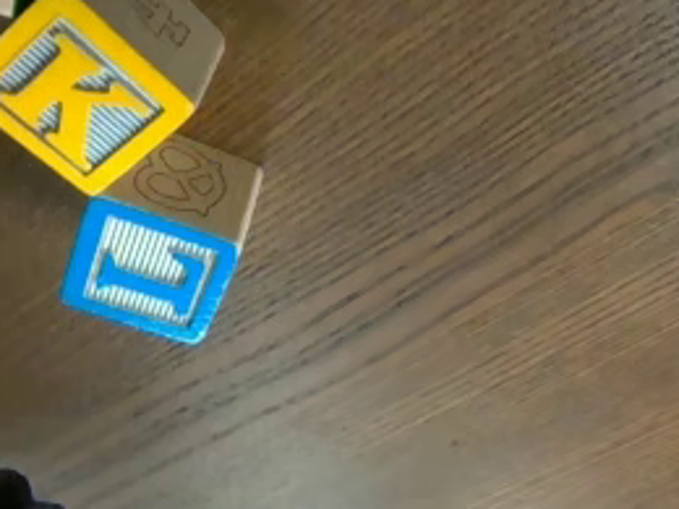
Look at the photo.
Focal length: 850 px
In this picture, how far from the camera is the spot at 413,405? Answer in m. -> 0.242 meters
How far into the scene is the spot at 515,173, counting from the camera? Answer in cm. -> 19.2 centimeters
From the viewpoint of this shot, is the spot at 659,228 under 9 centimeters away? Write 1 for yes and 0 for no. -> 0
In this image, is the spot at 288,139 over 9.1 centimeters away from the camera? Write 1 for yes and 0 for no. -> 1
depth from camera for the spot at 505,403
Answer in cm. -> 23.9 centimeters
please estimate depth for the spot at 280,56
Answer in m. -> 0.178 meters
